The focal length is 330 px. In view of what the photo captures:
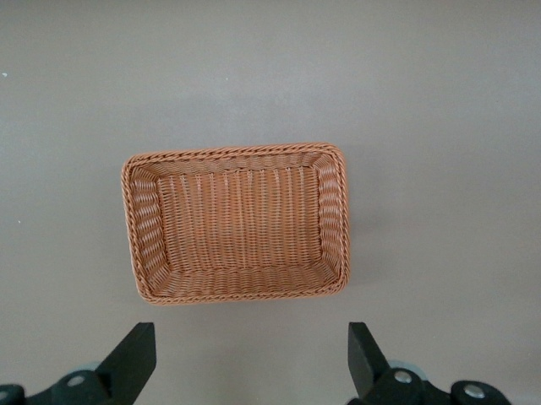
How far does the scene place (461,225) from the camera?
57.3 cm

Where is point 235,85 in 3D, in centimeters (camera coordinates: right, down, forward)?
(-6.1, -19.6, 53.2)

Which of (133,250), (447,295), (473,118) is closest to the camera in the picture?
(133,250)

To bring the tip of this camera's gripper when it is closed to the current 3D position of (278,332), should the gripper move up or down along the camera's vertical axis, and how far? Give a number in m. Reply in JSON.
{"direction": "down", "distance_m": 0.168}

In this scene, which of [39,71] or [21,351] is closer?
[39,71]

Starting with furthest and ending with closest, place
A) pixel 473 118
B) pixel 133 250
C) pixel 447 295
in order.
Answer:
pixel 447 295
pixel 473 118
pixel 133 250

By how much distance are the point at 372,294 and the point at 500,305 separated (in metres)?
0.239

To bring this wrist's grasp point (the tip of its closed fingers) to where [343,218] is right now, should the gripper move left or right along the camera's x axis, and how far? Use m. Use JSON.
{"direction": "right", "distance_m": 0.120}

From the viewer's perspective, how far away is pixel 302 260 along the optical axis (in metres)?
0.576

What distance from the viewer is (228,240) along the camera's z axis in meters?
0.568

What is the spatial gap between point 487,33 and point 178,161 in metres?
0.535

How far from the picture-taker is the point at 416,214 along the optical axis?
0.569 metres

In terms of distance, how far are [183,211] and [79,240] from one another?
7.48 inches

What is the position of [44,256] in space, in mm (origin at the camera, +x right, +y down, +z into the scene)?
(-401, 89, 569)

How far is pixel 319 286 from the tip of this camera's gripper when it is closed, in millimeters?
379

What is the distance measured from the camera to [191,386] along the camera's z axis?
610 millimetres

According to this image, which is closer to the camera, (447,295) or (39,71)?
(39,71)

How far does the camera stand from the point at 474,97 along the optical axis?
0.540 m

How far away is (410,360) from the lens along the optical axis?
610 mm

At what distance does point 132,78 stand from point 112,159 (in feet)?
0.445

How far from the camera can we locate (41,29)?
514 millimetres

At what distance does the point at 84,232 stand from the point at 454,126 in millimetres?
656

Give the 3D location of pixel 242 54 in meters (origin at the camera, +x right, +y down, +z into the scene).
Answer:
(-0.050, -0.244, 0.524)

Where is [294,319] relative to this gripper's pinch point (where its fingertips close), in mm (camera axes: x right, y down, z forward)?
(49, 144, 430)

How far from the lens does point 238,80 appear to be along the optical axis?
0.531 m

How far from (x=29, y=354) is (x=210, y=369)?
331mm
